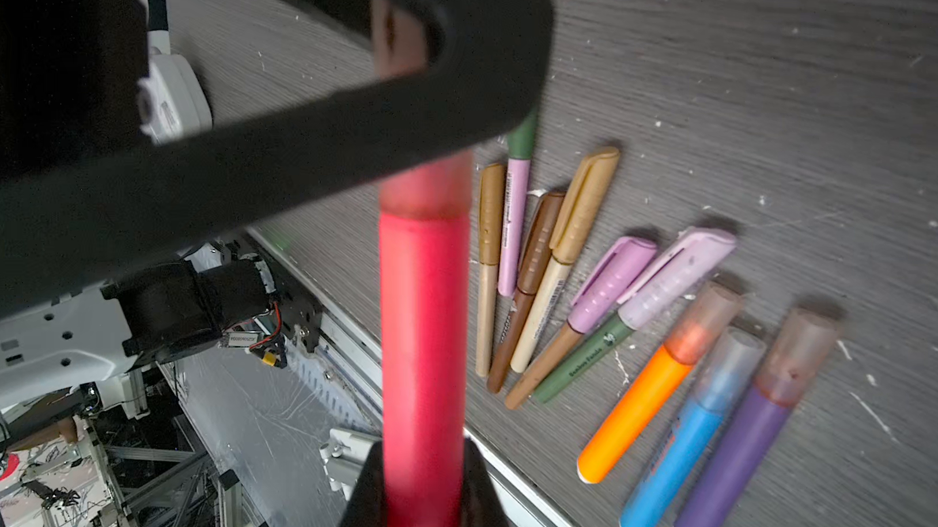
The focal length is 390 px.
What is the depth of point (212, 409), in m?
0.711
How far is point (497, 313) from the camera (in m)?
0.256
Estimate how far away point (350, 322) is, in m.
0.366
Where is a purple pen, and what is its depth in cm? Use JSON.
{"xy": [810, 332], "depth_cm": 14.9}
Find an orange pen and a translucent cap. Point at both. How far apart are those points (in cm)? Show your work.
Orange pen: at (718, 305), depth ≈ 16.6 cm
Translucent cap: at (737, 353), depth ≈ 16.6 cm
Difference in the image plane ≈ 2.1 cm
Depth difference = 16.6 - 16.6 = 0.0 cm
Straight-line distance = sqrt(difference in the image plane^2 + depth difference^2) = sqrt(2.1^2 + 0.0^2) = 2.1 cm
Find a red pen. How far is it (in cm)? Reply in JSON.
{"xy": [407, 236], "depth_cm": 5.7}
